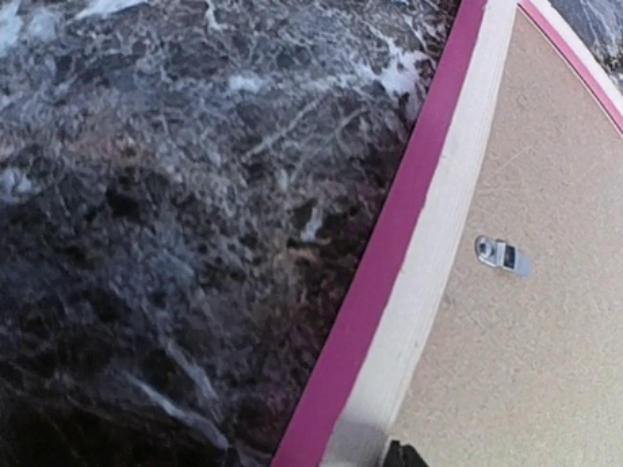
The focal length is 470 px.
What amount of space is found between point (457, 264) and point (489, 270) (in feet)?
0.048

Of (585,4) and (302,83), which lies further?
(585,4)

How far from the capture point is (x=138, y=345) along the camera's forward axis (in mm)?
93

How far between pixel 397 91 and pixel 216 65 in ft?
0.191

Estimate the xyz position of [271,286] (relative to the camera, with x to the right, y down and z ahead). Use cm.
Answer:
(-0.9, 1.3, 11.0)

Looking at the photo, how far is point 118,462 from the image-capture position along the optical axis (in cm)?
8.6

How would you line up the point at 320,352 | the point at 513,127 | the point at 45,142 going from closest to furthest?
the point at 45,142 → the point at 320,352 → the point at 513,127

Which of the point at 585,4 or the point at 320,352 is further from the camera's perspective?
the point at 585,4

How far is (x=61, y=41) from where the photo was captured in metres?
0.093

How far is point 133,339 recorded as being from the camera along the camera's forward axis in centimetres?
9.3

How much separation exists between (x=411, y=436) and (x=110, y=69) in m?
0.119

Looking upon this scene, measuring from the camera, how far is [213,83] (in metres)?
0.110

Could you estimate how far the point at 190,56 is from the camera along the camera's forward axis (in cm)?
10.9

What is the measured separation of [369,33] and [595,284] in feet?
0.447

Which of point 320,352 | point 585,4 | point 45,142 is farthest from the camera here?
point 585,4

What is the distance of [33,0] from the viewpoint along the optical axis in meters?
0.090

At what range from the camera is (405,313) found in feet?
0.356

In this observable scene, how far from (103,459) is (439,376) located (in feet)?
0.289

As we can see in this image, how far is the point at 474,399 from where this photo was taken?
0.126 meters

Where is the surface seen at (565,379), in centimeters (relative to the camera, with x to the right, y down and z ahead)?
(9.4, 5.5, 15.0)

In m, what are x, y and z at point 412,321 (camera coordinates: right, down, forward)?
(0.024, 0.021, 0.109)

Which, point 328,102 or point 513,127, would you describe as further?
point 513,127

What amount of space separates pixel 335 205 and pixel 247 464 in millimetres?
69
